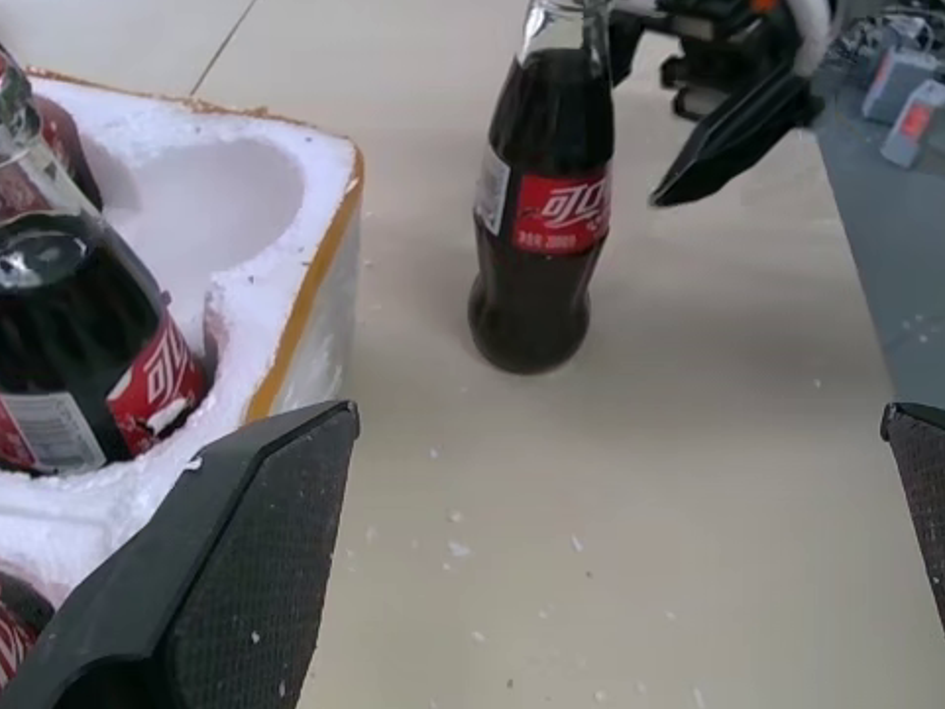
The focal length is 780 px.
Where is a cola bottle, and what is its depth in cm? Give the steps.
Pixel: (541, 205)
Opposite edges: (490, 148), (611, 156)
Size in the image = sqrt((611 - 490)^2 + (156 - 148)^2) = 121 px
Physical size: about 4.4 cm
Distance = focal length * physical size / size in the image = 780 * 4.4 / 121 = 28.4 cm
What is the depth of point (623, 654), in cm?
27.0
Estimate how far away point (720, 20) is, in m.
0.30
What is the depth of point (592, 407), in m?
0.34
